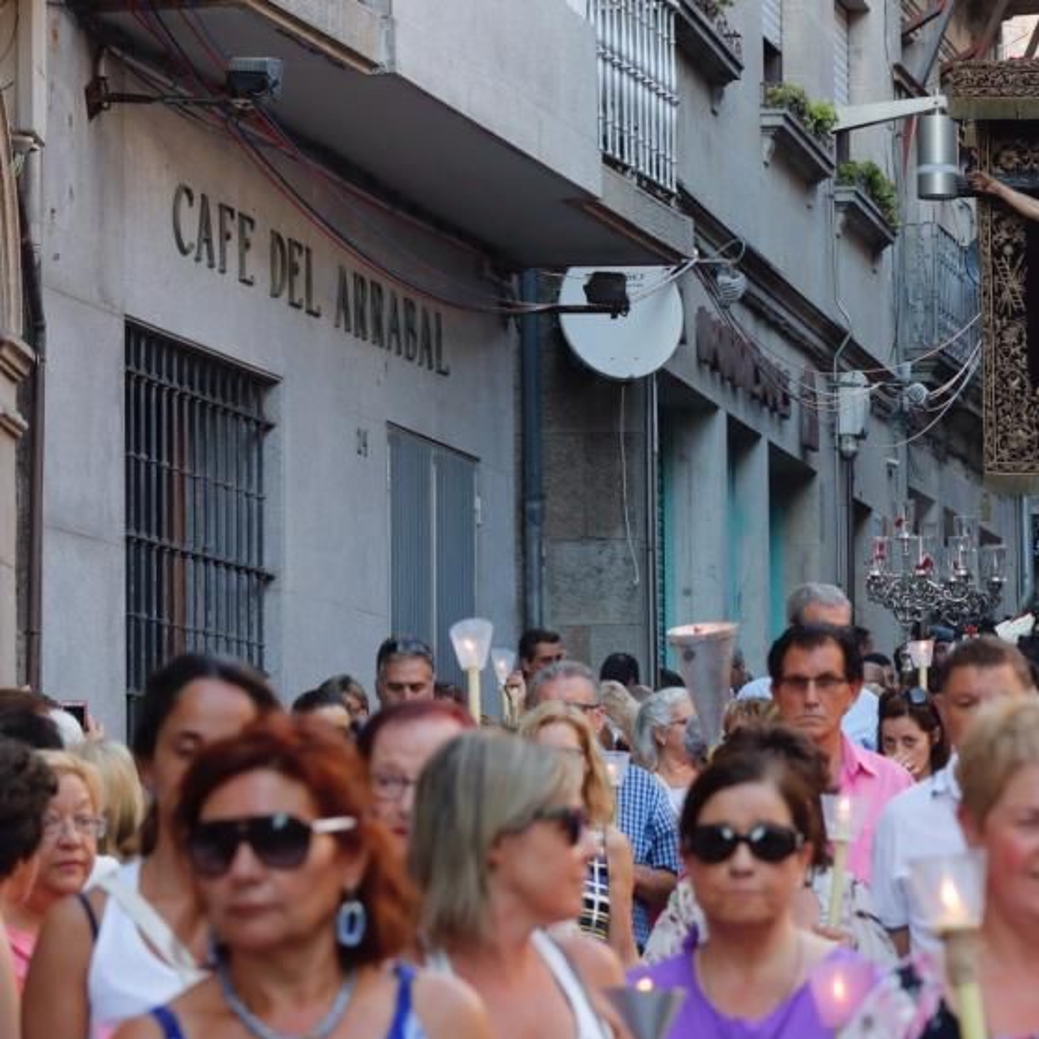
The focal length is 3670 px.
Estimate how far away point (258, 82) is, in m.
14.117
